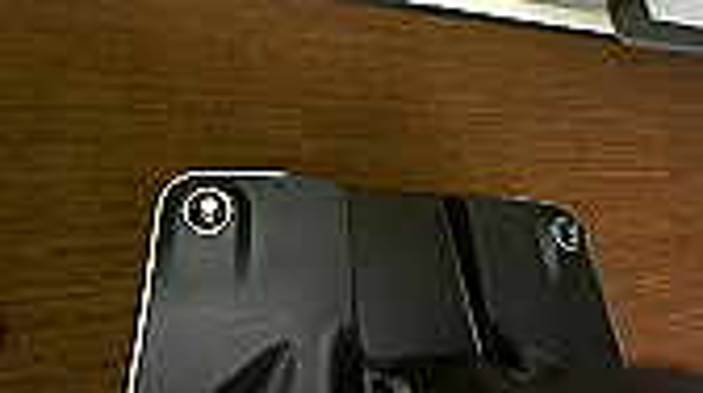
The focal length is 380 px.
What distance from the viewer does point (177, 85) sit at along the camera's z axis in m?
0.761

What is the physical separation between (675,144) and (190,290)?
1376 mm

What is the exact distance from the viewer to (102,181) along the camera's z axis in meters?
0.678

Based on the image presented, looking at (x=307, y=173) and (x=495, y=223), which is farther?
(x=307, y=173)

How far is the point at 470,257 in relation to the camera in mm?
547

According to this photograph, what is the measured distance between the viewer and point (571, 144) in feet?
3.391

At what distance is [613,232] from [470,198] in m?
0.672

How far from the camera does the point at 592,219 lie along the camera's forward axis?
0.994 meters

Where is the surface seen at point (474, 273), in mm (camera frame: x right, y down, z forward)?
(175, 110, 537)

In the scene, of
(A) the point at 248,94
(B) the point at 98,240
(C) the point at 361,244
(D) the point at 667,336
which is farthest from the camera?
(D) the point at 667,336

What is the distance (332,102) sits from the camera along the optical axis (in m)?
0.855

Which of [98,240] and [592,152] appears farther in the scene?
[592,152]

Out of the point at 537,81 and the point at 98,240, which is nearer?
the point at 98,240

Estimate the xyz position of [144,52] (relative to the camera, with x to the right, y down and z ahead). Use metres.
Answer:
(-0.414, -0.290, 0.759)

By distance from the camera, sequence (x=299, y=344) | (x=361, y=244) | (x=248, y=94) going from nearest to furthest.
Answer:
(x=299, y=344) < (x=361, y=244) < (x=248, y=94)

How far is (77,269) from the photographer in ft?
2.051

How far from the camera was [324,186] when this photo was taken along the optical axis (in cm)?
50.0

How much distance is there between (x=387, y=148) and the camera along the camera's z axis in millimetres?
867

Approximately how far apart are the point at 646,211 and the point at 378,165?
79.8 cm

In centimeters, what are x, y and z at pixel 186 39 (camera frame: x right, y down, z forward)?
(-34.3, -32.7, 78.8)

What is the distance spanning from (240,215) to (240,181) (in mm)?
43

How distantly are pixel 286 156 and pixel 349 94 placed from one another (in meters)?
0.217

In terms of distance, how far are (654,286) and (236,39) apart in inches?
47.76
